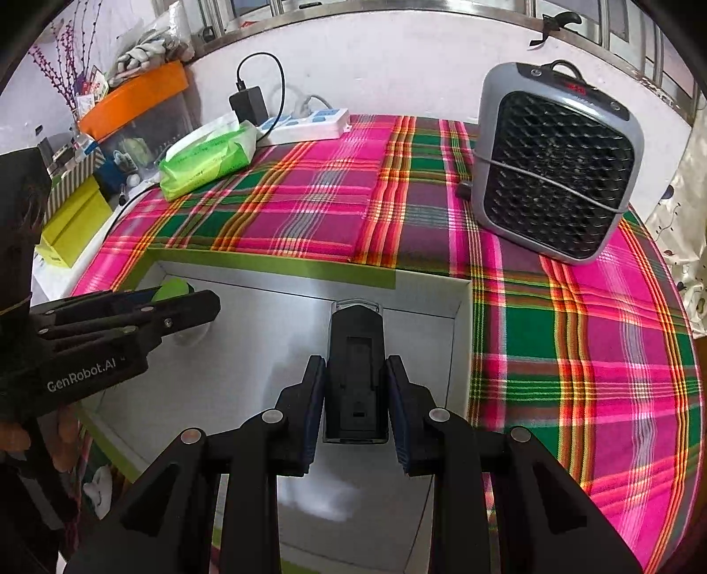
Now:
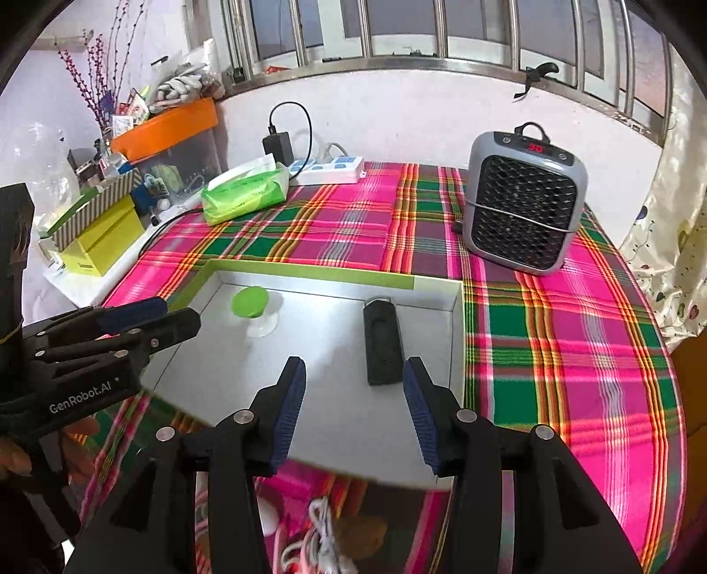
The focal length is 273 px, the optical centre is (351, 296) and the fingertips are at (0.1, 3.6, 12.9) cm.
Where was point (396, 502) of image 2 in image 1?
out of view
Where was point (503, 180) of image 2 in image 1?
[534, 128]
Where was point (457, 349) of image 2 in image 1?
[458, 374]
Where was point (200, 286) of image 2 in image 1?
[140, 279]
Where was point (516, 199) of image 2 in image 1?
[550, 157]
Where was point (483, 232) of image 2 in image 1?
[501, 201]
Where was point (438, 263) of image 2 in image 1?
[436, 240]
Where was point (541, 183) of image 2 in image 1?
[588, 138]
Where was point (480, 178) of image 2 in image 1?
[498, 123]
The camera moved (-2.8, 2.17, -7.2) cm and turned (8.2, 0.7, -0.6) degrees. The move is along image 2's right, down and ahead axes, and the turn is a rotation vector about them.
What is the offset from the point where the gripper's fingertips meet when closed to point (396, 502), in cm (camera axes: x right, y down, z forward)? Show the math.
In image 1: out of view, so can't triangulate
Depth by eye ≈ 12.6 cm
Right of the camera ≈ 2.6 cm
Down from the camera ≈ 12.3 cm
From the fingertips = (right, down, depth) - fingertips = (2.6, 12.3, 12.6) - (0.1, 3.6, 12.9) = (2.5, 8.7, -0.3) cm
Would closing now pinch that exact spot? no
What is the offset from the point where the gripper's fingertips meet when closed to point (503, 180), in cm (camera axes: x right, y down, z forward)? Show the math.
In image 1: (534, 128)
Lens distortion: too large to triangulate
Depth by eye ≈ 19.4 cm
Right of the camera ≈ 13.2 cm
Down from the camera ≈ -10.1 cm
From the fingertips = (right, down, depth) - fingertips = (13.2, -10.1, 19.4) - (0.1, 3.6, 12.9) = (13.1, -13.7, 6.5) cm
Would closing now pinch that exact spot? no
